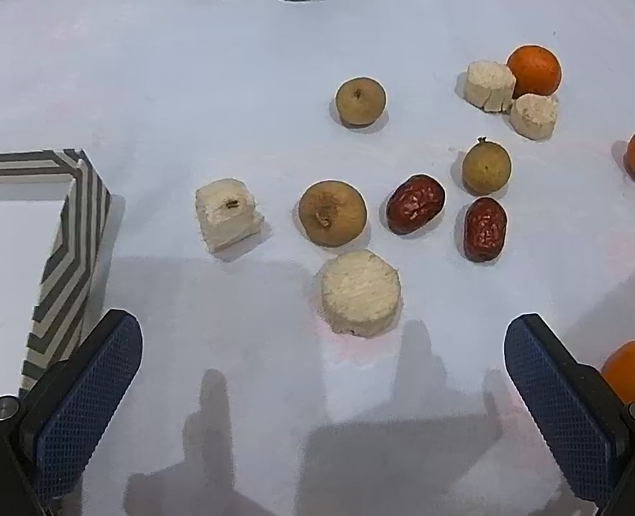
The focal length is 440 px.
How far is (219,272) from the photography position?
18.4cm

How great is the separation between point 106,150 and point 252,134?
8.0 centimetres

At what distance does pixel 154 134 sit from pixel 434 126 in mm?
148

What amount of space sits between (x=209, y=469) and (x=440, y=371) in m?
0.096

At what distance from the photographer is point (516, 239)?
0.192m

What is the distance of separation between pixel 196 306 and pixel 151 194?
0.062m

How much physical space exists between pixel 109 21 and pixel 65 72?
0.186 feet

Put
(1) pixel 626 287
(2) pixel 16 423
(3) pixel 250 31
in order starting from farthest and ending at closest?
(3) pixel 250 31 > (1) pixel 626 287 > (2) pixel 16 423

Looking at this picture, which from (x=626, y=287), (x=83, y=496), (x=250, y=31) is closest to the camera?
(x=83, y=496)

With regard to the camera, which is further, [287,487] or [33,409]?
[287,487]

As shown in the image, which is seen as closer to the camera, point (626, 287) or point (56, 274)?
point (56, 274)

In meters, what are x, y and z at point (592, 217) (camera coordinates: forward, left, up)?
(0.197, -0.142, 0.017)

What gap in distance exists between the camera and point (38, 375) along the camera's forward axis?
0.132 m

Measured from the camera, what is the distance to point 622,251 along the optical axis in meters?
0.189

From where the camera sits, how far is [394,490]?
14.7 cm

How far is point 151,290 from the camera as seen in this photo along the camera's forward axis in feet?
0.589

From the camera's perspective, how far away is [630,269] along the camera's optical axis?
0.606ft

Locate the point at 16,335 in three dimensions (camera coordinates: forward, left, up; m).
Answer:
(0.166, 0.135, -0.040)

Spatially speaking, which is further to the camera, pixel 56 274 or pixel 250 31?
pixel 250 31

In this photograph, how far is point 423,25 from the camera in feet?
0.849

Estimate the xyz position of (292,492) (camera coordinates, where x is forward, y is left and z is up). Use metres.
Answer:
(0.147, 0.009, -0.087)

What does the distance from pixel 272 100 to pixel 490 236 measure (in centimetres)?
13.3

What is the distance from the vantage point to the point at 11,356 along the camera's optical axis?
0.162 metres
